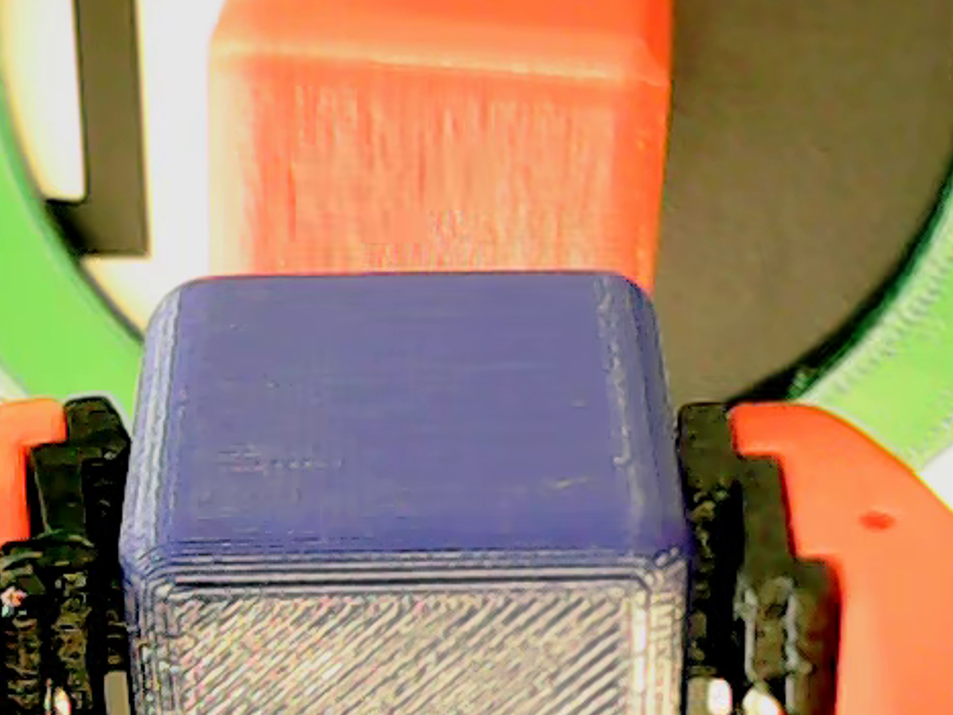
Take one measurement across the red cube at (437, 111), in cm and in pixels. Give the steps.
Actual span ≈ 3.0 cm
Edge pixels: (209, 103), (666, 120)
Apparent span = √((666 - 209)² + (120 - 103)²) = 457 px
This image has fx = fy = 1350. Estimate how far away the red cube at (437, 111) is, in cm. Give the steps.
Distance = focal length · actual span / apparent span = 1350 · 3.0 / 457 = 8.9 cm
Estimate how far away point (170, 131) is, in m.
0.098
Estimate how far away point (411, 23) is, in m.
0.085
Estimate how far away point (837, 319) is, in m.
0.104
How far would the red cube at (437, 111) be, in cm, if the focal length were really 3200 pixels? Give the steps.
Distance = focal length · actual span / apparent span = 3200 · 3.0 / 457 = 21.0 cm
